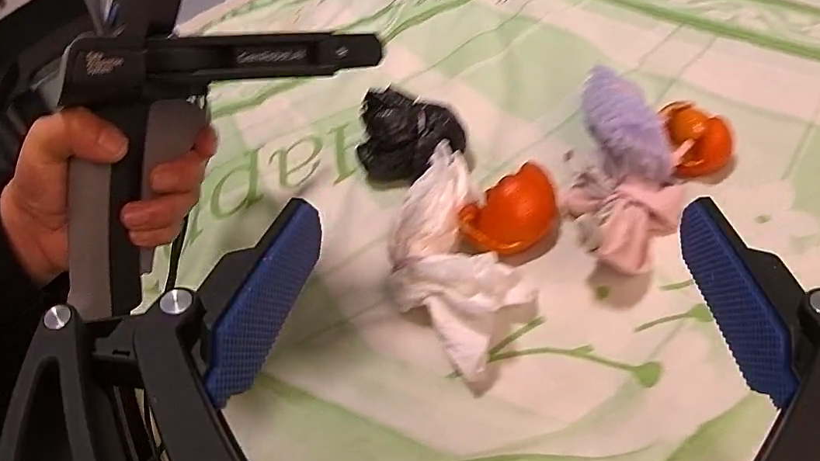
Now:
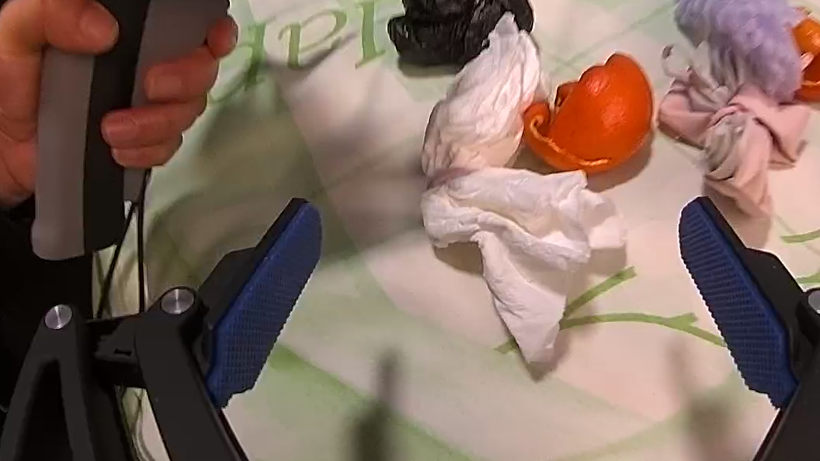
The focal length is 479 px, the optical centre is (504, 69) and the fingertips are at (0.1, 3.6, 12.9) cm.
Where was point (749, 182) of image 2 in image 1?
[617, 251]
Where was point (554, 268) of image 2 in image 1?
[479, 317]
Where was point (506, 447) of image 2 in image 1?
[461, 443]
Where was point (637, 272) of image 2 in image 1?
[546, 318]
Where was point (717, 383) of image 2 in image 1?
[612, 394]
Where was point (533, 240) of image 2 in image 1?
[464, 300]
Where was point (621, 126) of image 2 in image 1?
[531, 217]
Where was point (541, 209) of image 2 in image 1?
[465, 279]
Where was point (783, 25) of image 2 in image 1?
[648, 129]
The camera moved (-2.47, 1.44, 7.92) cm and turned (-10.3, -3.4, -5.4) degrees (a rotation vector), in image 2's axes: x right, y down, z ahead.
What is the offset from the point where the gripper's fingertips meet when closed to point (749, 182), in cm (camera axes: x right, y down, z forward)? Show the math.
Match in image 1: (617, 251)
Lens distortion: too large to triangulate
Estimated depth ~ 15.1 cm
Right of the camera ~ 8.8 cm
Down from the camera ~ 4.0 cm
From the fingertips = (right, down, depth) - fingertips = (8.8, 4.0, 15.1) - (0.1, 3.6, 12.9) = (8.7, 0.4, 2.2) cm
Between the fingers? no
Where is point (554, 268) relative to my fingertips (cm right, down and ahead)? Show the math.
Match in image 1: (479, 317)
Lens distortion: too large to triangulate
Estimated depth ~ 13.8 cm
Right of the camera ~ 1.5 cm
Down from the camera ~ 6.1 cm
From the fingertips = (right, down, depth) - fingertips = (1.5, 6.1, 13.8) - (0.1, 3.6, 12.9) = (1.4, 2.5, 0.9) cm
Between the fingers? no
